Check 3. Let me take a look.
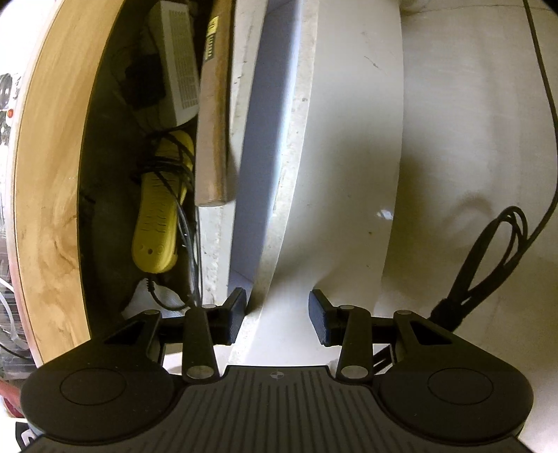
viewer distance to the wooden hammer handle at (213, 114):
0.194 m
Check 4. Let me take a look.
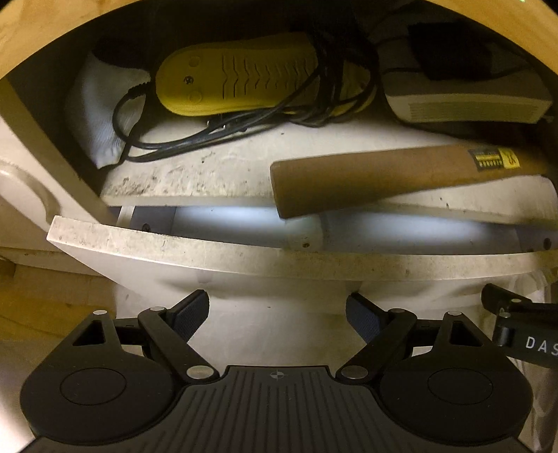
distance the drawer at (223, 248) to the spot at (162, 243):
0.029 m
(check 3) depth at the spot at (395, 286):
0.283 m
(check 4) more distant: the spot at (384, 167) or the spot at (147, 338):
the spot at (384, 167)
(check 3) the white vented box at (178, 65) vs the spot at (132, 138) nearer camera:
the white vented box at (178, 65)
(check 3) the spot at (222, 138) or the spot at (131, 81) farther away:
the spot at (131, 81)
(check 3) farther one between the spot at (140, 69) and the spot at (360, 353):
the spot at (140, 69)
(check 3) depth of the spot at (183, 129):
0.255 m
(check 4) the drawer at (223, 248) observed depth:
0.112 m
